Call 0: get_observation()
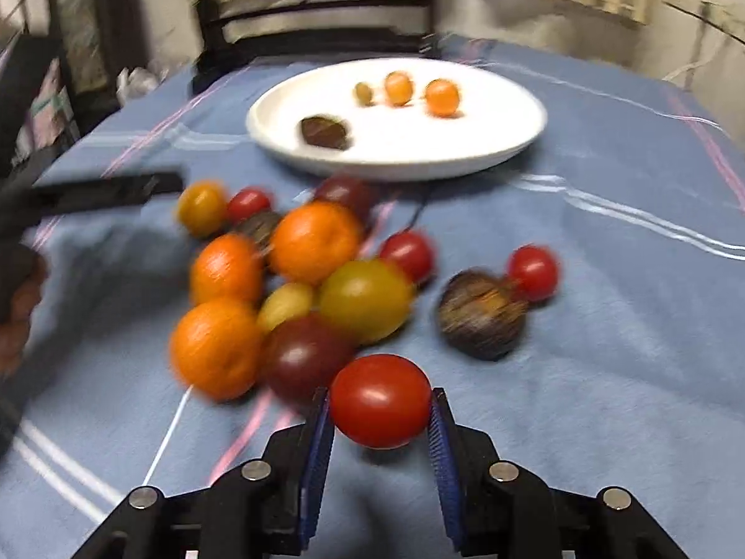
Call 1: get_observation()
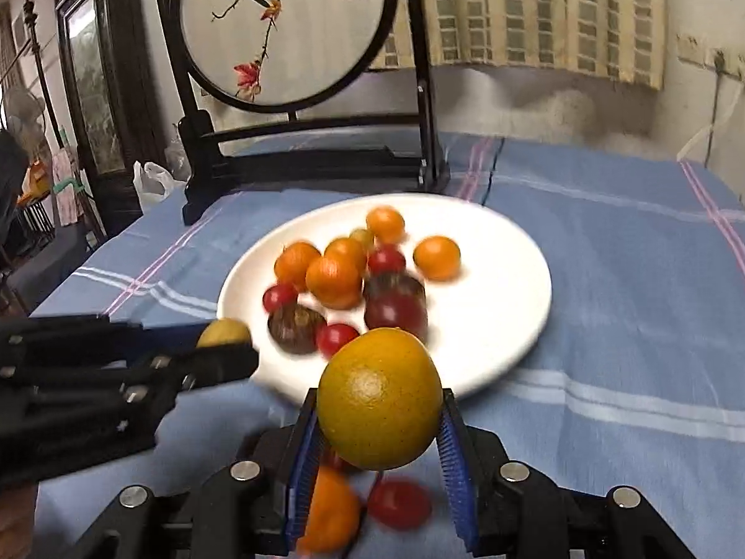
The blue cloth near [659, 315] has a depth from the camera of 25.4 centimeters.
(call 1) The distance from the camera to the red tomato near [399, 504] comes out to 15.9 centimeters.
